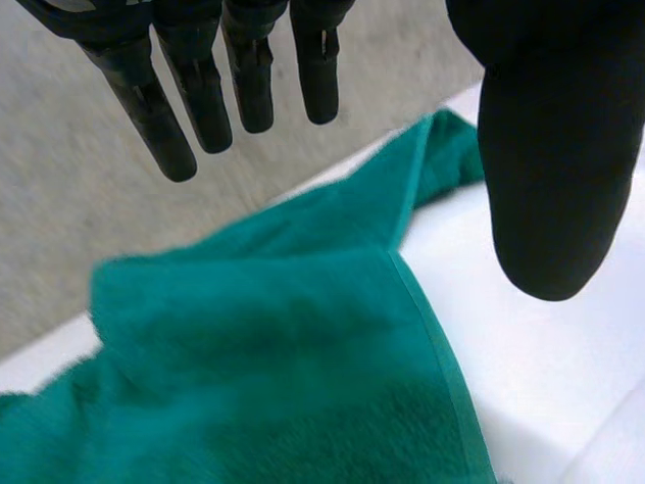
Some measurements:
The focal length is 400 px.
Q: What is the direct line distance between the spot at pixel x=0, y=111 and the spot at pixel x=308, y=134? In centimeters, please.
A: 40.3
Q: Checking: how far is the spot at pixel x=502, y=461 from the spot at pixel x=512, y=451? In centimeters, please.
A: 0.5
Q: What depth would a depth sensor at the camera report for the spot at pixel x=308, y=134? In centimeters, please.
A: 65.8
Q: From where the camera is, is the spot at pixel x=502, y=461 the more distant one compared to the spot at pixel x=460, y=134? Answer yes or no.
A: No.
